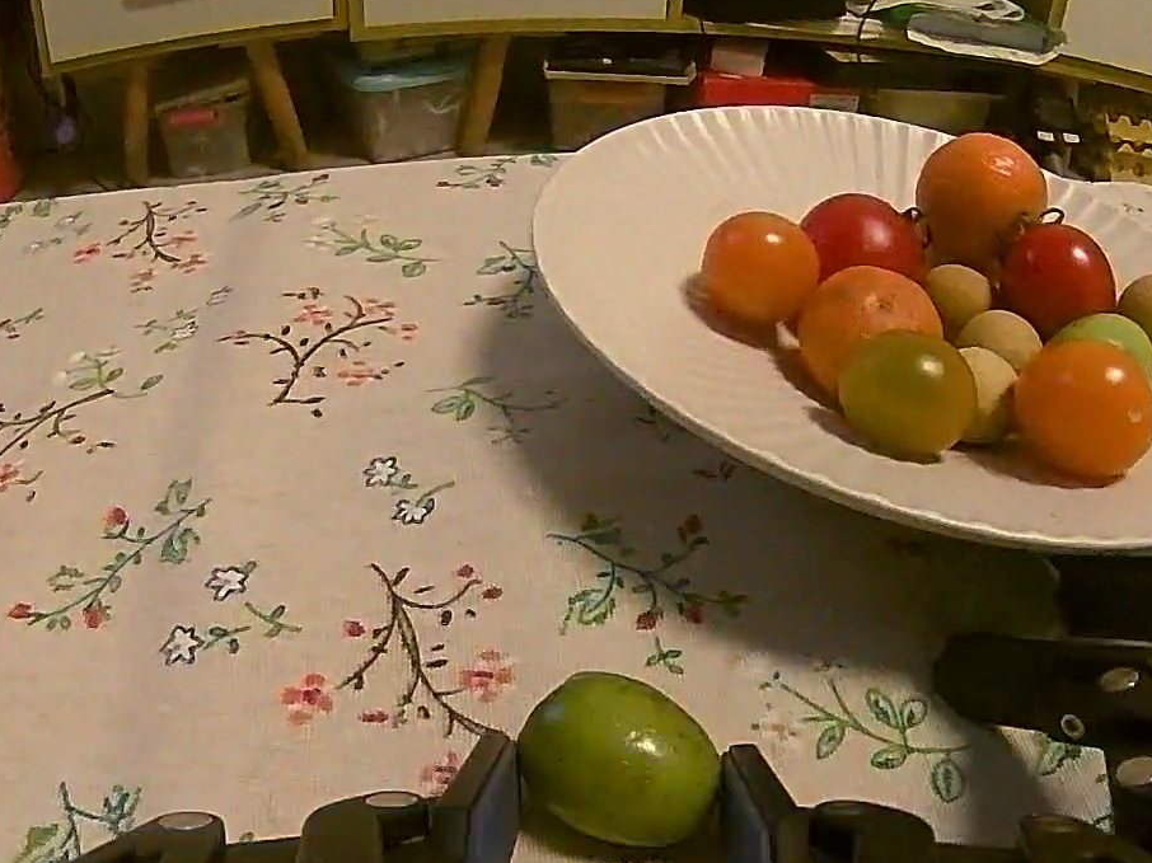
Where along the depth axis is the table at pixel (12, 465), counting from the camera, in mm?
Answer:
around 210 mm
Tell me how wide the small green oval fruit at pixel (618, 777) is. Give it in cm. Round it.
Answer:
around 3 cm
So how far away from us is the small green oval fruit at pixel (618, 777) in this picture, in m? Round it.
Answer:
around 0.14 m
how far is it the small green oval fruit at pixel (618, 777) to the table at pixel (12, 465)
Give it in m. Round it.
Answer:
around 0.18 m
